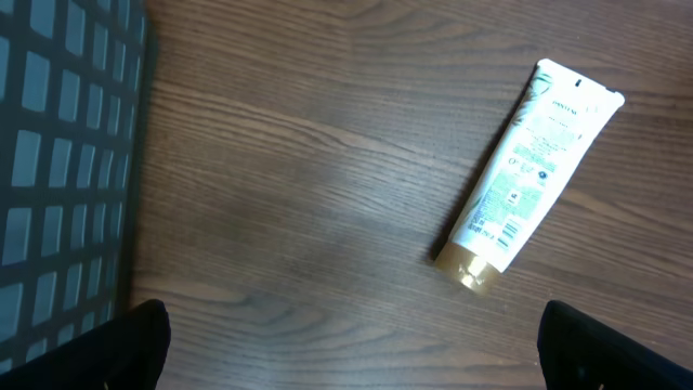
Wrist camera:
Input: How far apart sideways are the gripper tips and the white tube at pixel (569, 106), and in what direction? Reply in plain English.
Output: I'd say 7.2 inches to the right.
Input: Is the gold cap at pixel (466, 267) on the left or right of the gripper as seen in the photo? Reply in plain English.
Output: Pretty sure it's right.
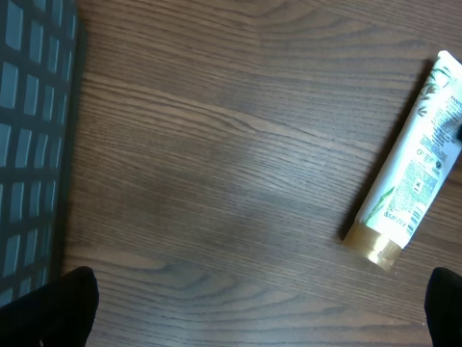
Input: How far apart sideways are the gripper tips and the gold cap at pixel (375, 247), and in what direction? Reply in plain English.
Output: I'd say 4.2 inches to the right.
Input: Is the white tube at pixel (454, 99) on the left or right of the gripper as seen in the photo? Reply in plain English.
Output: Pretty sure it's right.
